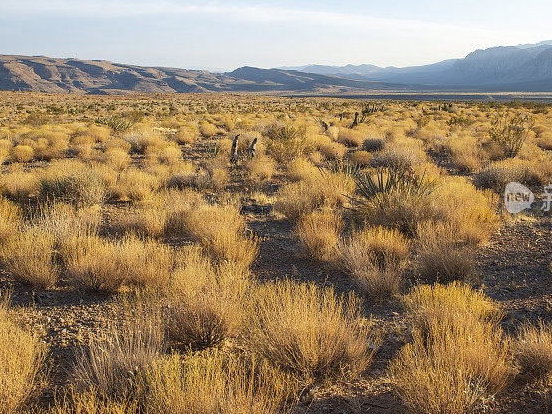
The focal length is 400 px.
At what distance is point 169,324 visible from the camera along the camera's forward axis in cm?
403

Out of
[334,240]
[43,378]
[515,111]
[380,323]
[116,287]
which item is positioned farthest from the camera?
[515,111]

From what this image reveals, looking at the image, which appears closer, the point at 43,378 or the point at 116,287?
the point at 43,378

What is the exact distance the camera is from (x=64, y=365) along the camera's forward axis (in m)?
3.68

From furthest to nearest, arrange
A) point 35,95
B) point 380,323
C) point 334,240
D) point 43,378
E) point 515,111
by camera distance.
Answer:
1. point 35,95
2. point 515,111
3. point 334,240
4. point 380,323
5. point 43,378

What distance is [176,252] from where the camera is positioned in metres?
5.88

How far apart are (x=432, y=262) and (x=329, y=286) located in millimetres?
1398

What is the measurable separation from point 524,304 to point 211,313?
354 centimetres

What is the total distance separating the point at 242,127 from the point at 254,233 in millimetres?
15123

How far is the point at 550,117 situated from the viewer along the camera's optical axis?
28125 mm

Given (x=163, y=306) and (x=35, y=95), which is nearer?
(x=163, y=306)

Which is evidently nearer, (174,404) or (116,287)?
(174,404)

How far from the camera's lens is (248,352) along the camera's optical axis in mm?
3686

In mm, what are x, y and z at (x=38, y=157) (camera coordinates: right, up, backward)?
(-7417, 1583, -13748)

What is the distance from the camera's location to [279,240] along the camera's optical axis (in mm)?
6766

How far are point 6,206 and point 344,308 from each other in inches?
220

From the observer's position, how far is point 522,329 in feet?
12.4

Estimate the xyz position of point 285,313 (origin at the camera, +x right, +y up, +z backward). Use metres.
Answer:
(0.09, -0.91, -3.48)

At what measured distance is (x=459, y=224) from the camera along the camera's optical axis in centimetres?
622

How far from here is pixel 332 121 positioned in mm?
24952

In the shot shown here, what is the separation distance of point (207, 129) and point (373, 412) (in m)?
18.0

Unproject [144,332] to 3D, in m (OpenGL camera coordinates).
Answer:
(-1.10, -1.07, -3.64)

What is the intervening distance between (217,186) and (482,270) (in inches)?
251
